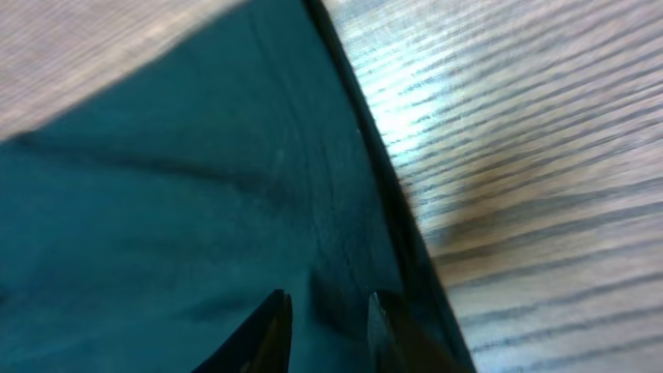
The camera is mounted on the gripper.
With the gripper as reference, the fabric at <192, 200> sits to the left.
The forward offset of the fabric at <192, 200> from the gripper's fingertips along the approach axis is 0.05 meters.
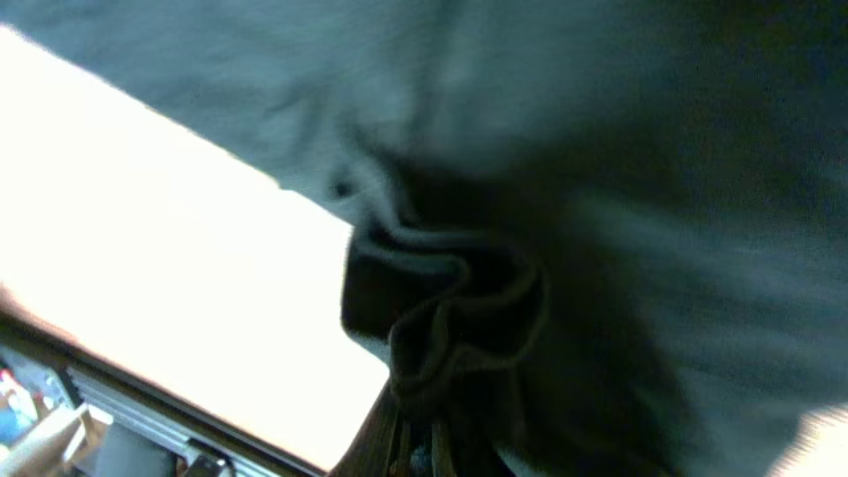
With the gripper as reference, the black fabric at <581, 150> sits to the right.
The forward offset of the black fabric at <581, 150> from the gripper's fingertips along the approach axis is 0.07 meters.
